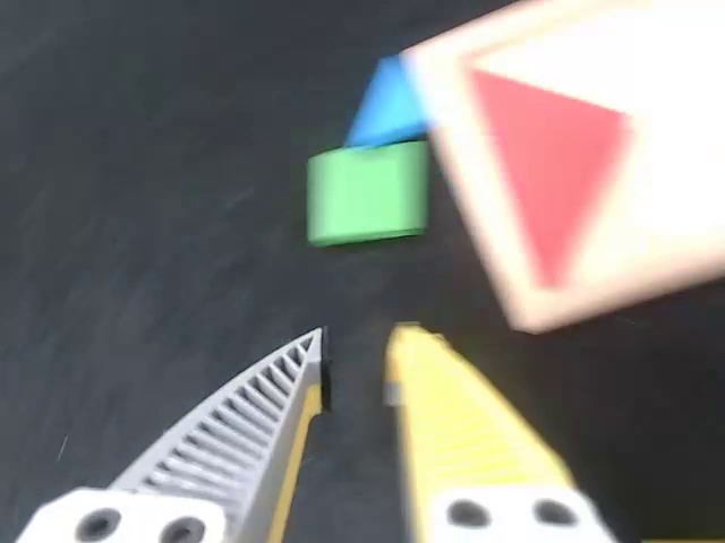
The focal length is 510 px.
What's the camera depth reading for point (628, 286)? Report lengths in m. Number only.
0.175
I need to know: is point (113, 70) nearer the camera than point (31, 394) is? Reply YES or NO.
NO
Distance of point (31, 394) relative to point (628, 286)? Report lengths in m. Number only.
0.236
How far into the scene is point (314, 462), counting from the camera? Report lengths in m. Number only.
0.185
What's the range from the camera to point (511, 131)? Report lengths in m. Number only.
0.193
